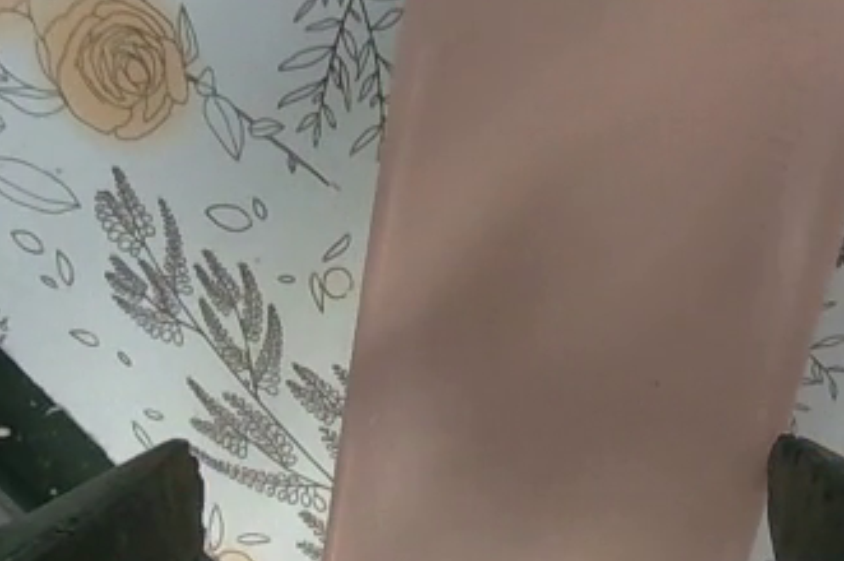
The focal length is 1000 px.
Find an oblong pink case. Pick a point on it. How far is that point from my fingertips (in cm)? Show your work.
Where the fingertips would meet: at (480, 470), depth ≈ 14.9 cm
Oblong pink case: at (638, 87), depth ≈ 14.0 cm
Forward = object depth − fingertip depth = 14.0 − 14.9 = -0.9 cm
Right of the fingertips ≈ 2.2 cm
Down from the fingertips ≈ -5.5 cm
Total distance = √(forward² + right² + down²) = √((-0.9)² + 2.2² + (-5.5)²) = 6.0 cm
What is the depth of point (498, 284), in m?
0.151
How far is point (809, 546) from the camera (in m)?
0.132
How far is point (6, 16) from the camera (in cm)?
18.3
